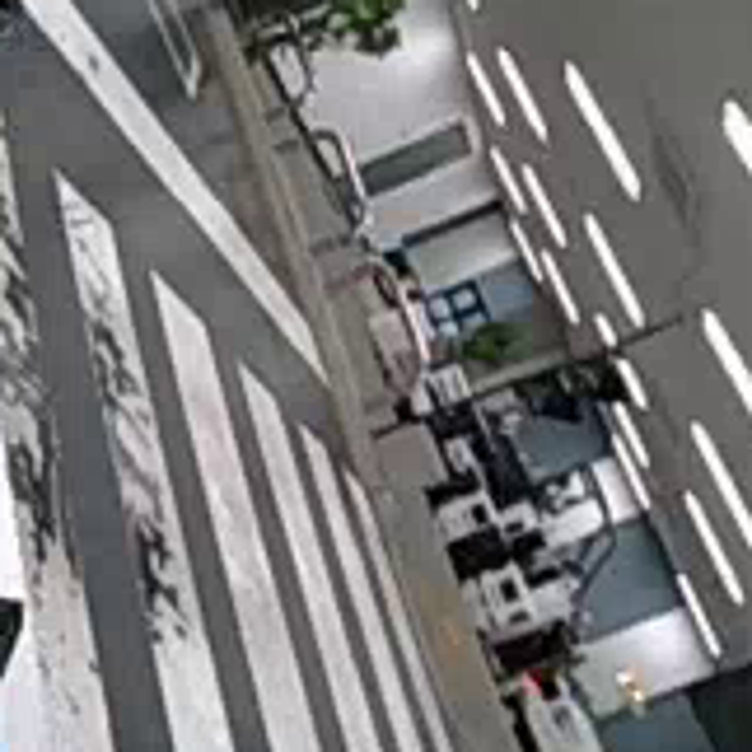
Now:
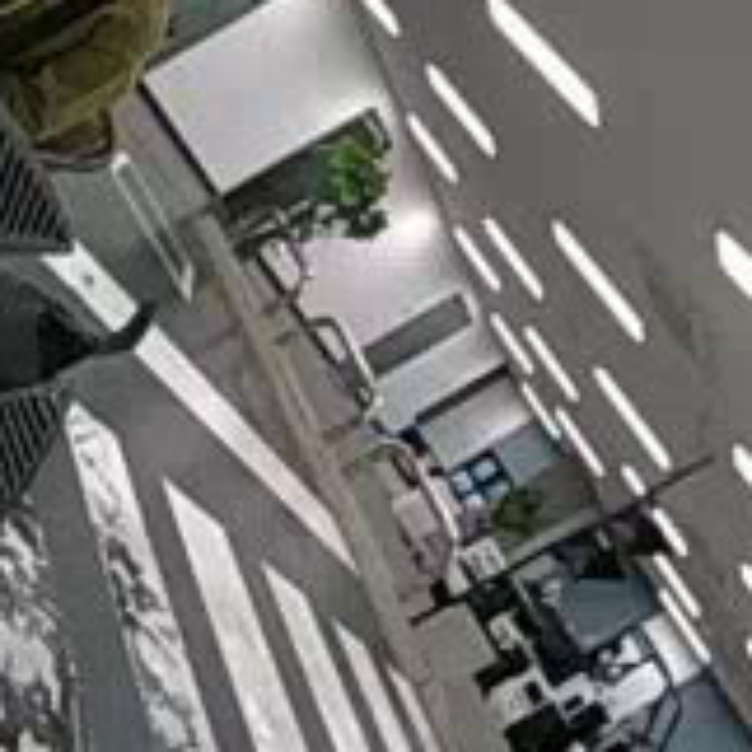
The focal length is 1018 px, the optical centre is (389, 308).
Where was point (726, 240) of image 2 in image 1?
[734, 111]
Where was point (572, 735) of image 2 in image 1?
[508, 555]
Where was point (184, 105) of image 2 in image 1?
out of view
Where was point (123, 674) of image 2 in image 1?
[100, 448]
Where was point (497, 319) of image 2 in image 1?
[496, 154]
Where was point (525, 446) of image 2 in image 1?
[506, 282]
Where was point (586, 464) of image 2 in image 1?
[562, 309]
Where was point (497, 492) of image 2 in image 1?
[472, 323]
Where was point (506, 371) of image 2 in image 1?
[499, 206]
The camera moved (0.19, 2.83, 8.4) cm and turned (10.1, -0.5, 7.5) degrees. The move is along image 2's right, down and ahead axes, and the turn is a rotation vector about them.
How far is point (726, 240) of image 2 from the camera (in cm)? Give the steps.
In image 1: (734, 111)
Lens distortion: small
Corrected for the turn = (734, 111) rotated by (-10.1, 0.5, -7.5) degrees = (720, 249)
Shift in y = 249 - 240 = 9 px, too small to triangulate
Depth by eye ≈ 500.8 cm
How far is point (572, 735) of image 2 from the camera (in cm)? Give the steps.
In image 1: (508, 555)
Lens distortion: small
Corrected for the turn = (508, 555) rotated by (-10.1, 0.5, -7.5) degrees = (570, 736)
Shift in x = 570 - 572 = -2 px, too small to triangulate
Depth by eye ≈ 809.5 cm
